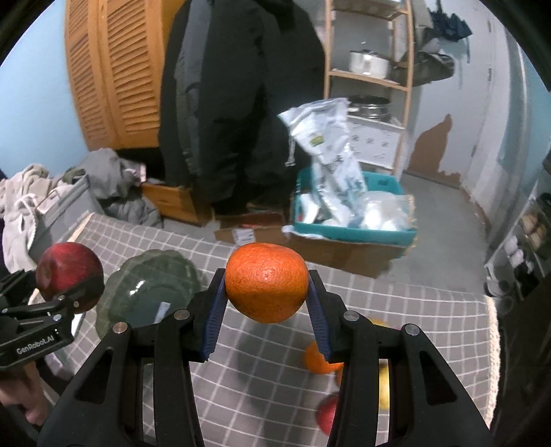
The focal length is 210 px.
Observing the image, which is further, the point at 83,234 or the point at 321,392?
the point at 83,234

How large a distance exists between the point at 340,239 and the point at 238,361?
381mm

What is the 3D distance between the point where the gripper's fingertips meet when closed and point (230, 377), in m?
0.232

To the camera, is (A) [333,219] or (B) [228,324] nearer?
(B) [228,324]

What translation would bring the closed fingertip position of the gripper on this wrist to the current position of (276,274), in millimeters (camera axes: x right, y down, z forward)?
(4, -12, -31)

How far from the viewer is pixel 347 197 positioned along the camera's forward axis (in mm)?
546

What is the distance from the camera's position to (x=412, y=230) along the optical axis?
0.471 m

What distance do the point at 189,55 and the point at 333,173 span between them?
0.517 meters

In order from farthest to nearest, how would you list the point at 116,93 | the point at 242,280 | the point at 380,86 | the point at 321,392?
the point at 380,86, the point at 116,93, the point at 321,392, the point at 242,280

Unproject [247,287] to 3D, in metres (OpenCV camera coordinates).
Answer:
(-0.009, 0.031, 0.097)

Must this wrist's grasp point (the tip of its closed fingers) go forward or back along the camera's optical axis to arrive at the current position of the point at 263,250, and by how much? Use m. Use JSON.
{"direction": "back", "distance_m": 0.020}

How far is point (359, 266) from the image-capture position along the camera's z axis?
59.1 cm

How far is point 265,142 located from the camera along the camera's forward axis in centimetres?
61.5

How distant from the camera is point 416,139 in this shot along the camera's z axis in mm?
1190

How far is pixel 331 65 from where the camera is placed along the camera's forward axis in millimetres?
703

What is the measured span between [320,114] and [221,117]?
25.5 cm

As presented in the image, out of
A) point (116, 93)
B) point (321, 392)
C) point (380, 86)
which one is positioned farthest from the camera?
point (380, 86)

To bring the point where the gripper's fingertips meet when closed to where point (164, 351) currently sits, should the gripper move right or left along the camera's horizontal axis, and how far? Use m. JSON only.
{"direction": "left", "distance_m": 0.034}

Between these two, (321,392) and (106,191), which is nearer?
(321,392)

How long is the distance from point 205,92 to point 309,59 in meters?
0.373

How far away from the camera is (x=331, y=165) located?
50.6cm

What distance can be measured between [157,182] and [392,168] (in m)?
1.058

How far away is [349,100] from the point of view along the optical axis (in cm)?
70.8

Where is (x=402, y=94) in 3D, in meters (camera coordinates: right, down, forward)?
(0.622, -0.585, 0.691)

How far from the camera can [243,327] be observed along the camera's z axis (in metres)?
0.308

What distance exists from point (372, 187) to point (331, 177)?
0.245 meters

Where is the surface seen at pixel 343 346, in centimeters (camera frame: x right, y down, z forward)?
(2.7, 4.4, 6.2)
